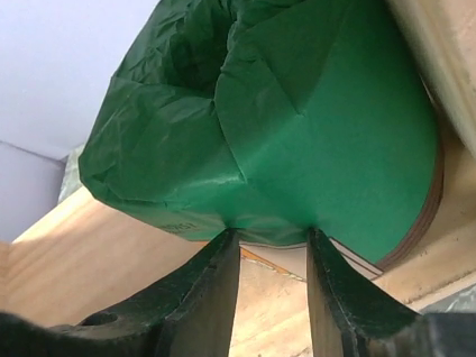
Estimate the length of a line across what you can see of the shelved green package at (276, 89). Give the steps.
True size ≈ 13.2 cm
Edges: (139, 34), (439, 155)
Apparent size = √((439 − 139)² + (155 − 34)²) = 323 px
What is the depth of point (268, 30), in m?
0.13
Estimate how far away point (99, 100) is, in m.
0.69
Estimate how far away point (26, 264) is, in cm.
37.2
